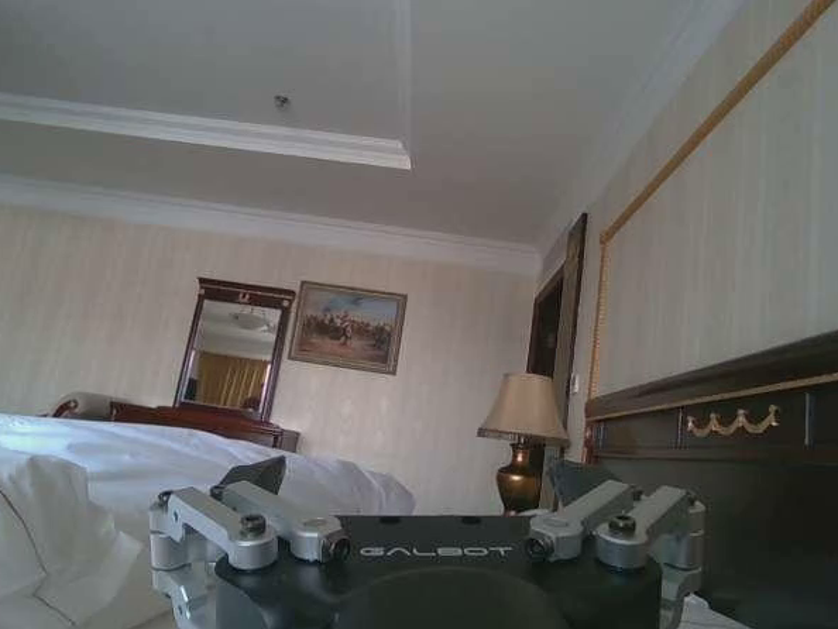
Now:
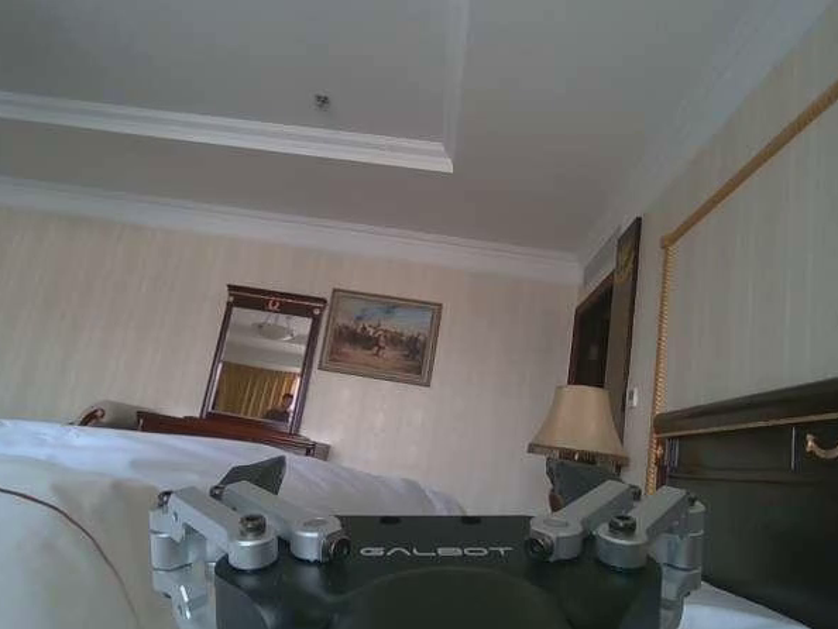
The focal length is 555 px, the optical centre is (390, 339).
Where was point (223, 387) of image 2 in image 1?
[197, 377]
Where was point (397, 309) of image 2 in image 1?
[363, 300]
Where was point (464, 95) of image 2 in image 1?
[415, 97]
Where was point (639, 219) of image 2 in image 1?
[585, 214]
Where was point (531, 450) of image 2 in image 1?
[480, 434]
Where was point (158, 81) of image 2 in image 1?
[123, 81]
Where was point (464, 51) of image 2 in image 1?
[411, 57]
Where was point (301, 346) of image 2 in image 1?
[273, 336]
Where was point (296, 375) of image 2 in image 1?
[267, 365]
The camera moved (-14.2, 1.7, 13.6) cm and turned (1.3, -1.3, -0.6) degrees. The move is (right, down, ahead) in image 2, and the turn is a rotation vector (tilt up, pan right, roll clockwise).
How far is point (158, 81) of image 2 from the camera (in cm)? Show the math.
Same point in image 1: (123, 81)
Lens distortion: small
Corrected for the turn = (123, 81) rotated by (-1.3, 1.3, 0.6) degrees = (144, 96)
Disparity in y = 96 - 81 = 15 px
Pixels from centre = 96 - 339 = -243 px
Depth = (focal length × move down - pixels from centre × move ahead) / disparity = (555 × 1.7 - (-243) × 13.6) / 15 = (943.5 - (-3304.8)) / 15 = 4248.3 / 15 = 283.2 cm
